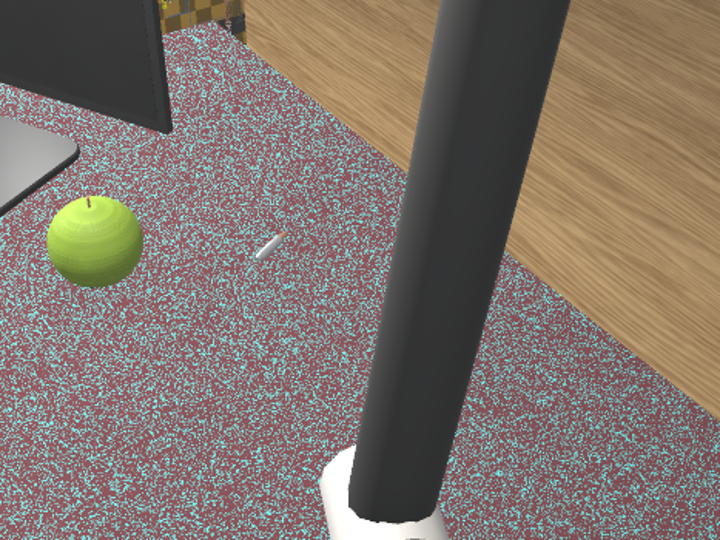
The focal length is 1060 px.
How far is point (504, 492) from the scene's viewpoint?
2.535 ft

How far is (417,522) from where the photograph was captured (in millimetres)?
576

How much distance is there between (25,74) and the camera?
95.2 cm

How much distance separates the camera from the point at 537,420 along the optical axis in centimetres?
82.6

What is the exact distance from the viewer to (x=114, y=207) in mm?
916

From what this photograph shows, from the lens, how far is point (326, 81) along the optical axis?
2.613m

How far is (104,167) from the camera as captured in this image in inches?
42.90

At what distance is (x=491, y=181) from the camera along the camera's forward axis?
1.442ft

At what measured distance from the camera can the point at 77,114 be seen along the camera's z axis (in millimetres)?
1169
